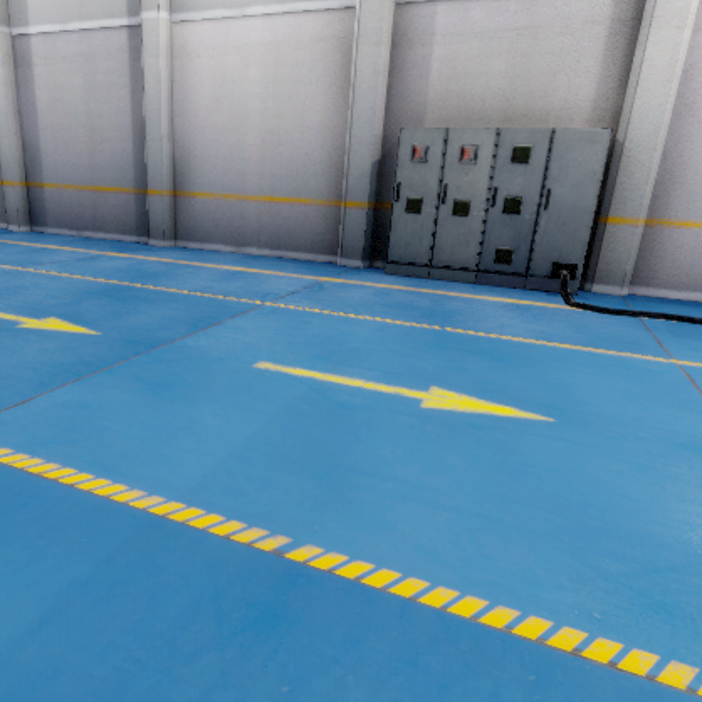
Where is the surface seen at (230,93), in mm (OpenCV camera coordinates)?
(-2188, -4607, 9506)

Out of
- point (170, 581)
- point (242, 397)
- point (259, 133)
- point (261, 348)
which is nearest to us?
point (170, 581)

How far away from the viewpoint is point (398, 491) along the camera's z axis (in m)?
2.54

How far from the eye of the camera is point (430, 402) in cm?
366

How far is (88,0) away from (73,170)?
317cm

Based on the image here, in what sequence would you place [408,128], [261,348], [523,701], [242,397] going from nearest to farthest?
[523,701] < [242,397] < [261,348] < [408,128]

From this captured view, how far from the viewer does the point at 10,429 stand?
2719mm

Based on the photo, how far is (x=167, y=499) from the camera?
227 cm

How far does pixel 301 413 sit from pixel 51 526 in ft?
5.19

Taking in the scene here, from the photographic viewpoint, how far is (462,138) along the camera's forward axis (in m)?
8.03

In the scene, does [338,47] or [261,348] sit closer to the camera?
[261,348]

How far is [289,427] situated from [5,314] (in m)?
3.56

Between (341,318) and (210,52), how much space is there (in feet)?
21.8

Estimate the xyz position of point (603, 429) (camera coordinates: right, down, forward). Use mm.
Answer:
(1518, 483, 3493)

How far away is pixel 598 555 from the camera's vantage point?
7.39 feet

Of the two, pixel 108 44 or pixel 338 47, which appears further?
pixel 108 44

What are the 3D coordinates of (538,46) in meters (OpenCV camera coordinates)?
(2.59, -4.30, 8.06)

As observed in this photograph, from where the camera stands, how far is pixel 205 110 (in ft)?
31.9

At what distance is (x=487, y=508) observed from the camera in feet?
8.17

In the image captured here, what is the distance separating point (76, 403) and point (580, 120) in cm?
788

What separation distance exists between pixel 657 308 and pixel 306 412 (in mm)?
6078

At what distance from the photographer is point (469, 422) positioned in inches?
134

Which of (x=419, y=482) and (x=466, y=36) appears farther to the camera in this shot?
(x=466, y=36)
